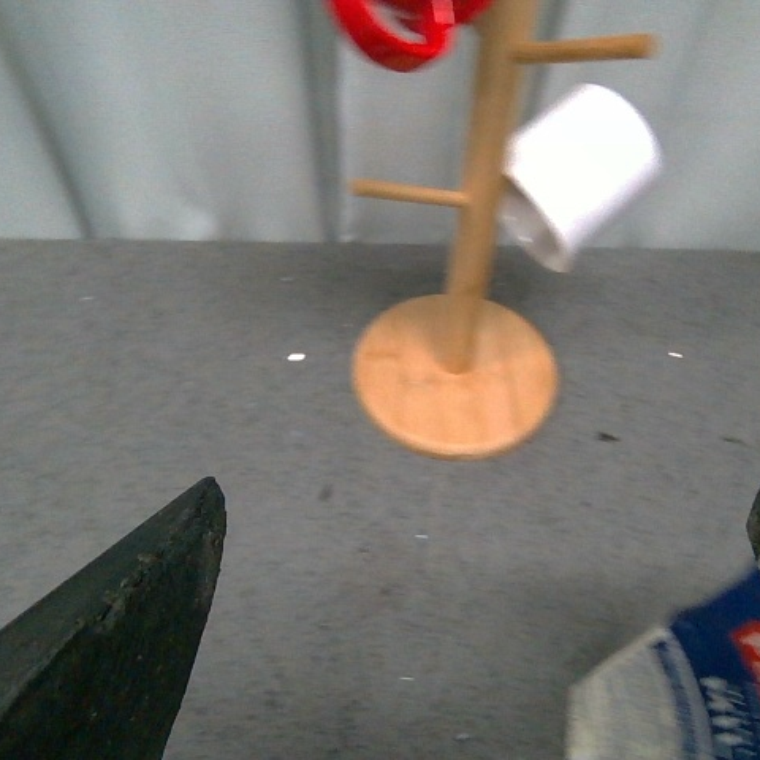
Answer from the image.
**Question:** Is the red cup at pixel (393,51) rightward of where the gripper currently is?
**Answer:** No.

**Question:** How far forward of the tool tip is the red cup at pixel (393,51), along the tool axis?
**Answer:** 131 mm.

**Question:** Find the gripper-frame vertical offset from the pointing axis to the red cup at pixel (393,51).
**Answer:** 61 mm up.

